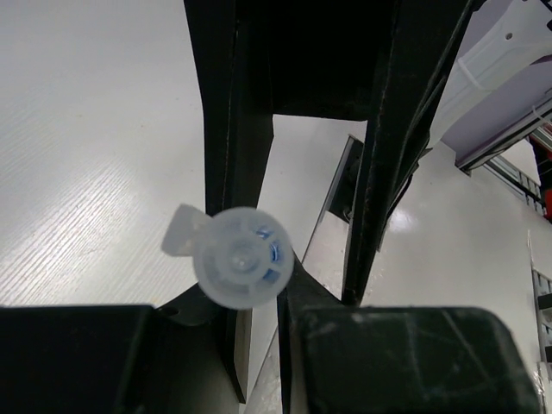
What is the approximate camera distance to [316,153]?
1.945ft

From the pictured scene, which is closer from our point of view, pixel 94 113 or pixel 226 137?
pixel 226 137

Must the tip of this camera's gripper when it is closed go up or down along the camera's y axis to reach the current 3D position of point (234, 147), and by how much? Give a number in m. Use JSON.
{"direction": "up", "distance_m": 0.033}

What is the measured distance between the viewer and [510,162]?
95.3 centimetres

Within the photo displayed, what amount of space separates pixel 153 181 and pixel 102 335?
1.389 ft

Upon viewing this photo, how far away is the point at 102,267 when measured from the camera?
35.4 centimetres

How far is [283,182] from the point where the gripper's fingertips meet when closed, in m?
0.383

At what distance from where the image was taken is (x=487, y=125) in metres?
0.733

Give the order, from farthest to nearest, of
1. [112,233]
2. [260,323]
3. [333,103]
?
[260,323]
[112,233]
[333,103]

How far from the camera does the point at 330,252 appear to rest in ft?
1.655

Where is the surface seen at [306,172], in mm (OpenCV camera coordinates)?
(47, -64, 559)

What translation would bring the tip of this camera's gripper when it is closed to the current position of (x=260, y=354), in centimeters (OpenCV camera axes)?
(-1.5, 14.8, 23.6)

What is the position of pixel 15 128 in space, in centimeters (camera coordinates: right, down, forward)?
(-30.0, -9.6, 38.2)

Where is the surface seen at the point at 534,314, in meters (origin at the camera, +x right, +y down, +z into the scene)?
(0.506, 0.203, 0.660)

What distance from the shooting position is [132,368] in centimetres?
3.6

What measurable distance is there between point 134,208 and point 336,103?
0.333m

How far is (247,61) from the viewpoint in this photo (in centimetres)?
8.8

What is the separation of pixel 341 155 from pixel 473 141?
0.370 metres

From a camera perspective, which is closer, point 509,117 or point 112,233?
point 112,233

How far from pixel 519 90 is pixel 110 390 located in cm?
83.7

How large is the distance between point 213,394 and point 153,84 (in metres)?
0.520

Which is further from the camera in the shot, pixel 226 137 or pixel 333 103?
pixel 333 103

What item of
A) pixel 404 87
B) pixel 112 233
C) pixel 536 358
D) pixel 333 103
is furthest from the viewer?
pixel 536 358

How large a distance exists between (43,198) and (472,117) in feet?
2.640

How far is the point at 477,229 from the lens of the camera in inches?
28.03

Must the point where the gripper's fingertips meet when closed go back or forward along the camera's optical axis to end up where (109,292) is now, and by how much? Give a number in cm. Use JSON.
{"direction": "forward", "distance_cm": 19.6}

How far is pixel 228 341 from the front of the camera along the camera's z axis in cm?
7.7
